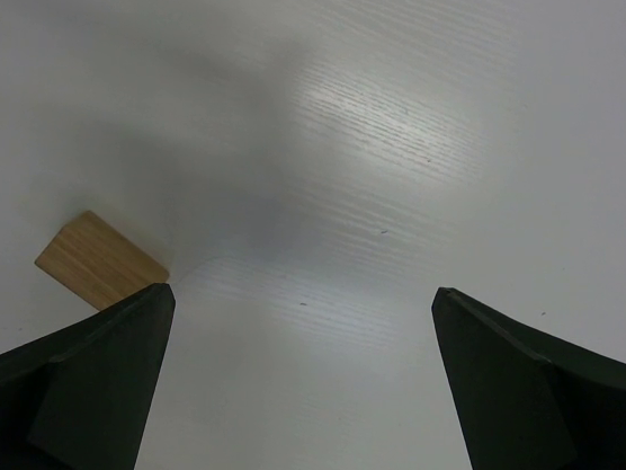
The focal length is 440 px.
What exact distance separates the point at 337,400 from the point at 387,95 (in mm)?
199

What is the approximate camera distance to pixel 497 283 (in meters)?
0.28

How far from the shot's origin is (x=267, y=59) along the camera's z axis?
0.755 ft

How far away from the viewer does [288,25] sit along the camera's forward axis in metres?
0.23

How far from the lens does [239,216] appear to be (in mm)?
255

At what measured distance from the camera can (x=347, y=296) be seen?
276 mm

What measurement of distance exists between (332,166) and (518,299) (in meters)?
0.15

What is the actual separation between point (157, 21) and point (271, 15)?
0.06m

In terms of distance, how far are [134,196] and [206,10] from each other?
0.11m

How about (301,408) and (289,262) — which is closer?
(289,262)

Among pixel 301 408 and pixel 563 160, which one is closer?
pixel 563 160

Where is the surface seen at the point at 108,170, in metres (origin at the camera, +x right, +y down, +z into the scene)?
(-0.113, -0.035, 0.241)

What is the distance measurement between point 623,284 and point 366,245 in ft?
0.57

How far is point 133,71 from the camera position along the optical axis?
22.7 centimetres

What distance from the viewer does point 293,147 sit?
245 mm

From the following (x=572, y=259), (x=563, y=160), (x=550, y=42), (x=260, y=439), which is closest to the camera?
(x=550, y=42)

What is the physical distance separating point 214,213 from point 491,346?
18.3cm

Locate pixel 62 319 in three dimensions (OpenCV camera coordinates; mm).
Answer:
(-153, 52, 267)

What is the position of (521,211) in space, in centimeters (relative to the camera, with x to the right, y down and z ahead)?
(12.6, -1.4, 26.7)

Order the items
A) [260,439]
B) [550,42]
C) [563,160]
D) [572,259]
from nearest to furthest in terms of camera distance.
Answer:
[550,42] → [563,160] → [572,259] → [260,439]

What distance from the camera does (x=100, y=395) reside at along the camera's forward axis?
0.321ft

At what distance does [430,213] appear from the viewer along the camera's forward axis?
0.864ft
